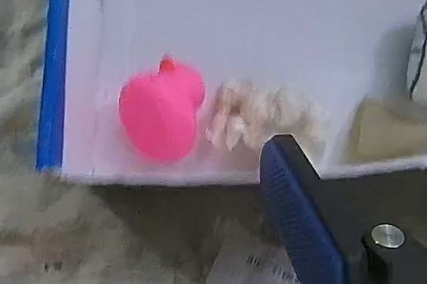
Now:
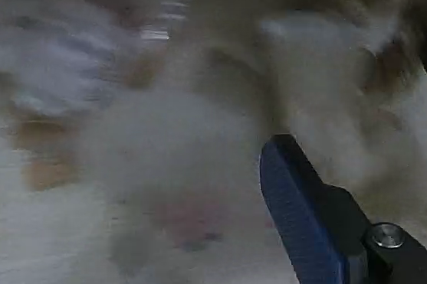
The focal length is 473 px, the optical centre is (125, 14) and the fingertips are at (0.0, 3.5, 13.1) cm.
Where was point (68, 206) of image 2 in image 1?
out of view
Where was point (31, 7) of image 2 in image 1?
[260, 252]
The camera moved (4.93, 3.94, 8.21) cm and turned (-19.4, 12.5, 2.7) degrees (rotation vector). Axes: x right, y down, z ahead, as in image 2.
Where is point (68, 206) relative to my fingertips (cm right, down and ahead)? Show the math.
Match in image 1: out of view, so can't triangulate
Depth ≈ 14.9 cm
Right of the camera ≈ -1.9 cm
Down from the camera ≈ 6.4 cm
Offset = (right, down, depth) - fingertips = (-1.9, 6.4, 14.9) - (0.0, 3.5, 13.1) = (-1.9, 2.9, 1.8) cm
Between the fingers? no
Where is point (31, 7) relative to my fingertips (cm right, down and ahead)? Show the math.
Match in image 1: (260, 252)
Lens distortion: too large to triangulate
Depth ≈ 15.3 cm
Right of the camera = (x - centre x) × depth / focal length = (31 - 125) × 15.3 / 473 = -3.0 cm
Down from the camera = (y - centre y) × depth / focal length = (7 - 14) × 15.3 / 473 = -0.2 cm
Offset = (right, down, depth) - fingertips = (-3.0, -0.2, 15.3) - (0.0, 3.5, 13.1) = (-3.0, -3.7, 2.2) cm
Between the fingers? no
